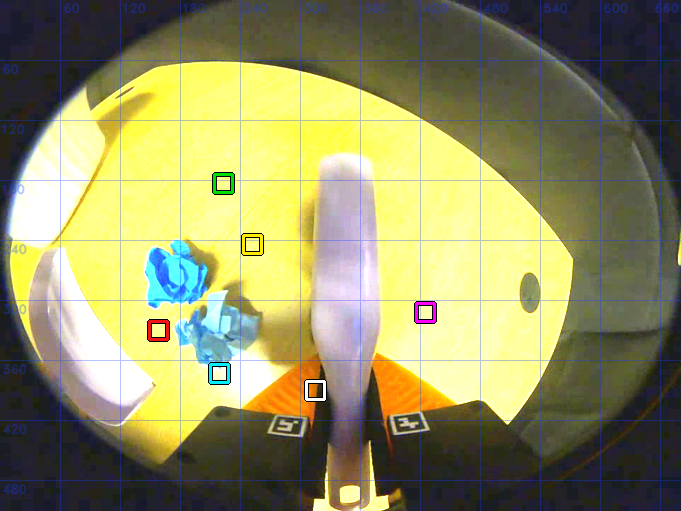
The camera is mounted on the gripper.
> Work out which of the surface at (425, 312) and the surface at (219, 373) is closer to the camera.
surface at (219, 373)
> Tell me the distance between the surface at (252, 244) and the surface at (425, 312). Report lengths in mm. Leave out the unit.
162
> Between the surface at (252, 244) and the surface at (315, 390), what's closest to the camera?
surface at (315, 390)
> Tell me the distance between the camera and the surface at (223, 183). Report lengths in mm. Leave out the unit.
178
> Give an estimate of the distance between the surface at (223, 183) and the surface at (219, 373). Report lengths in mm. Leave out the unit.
188
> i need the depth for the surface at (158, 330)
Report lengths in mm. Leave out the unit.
139
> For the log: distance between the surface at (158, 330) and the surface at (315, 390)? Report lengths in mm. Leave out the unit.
154
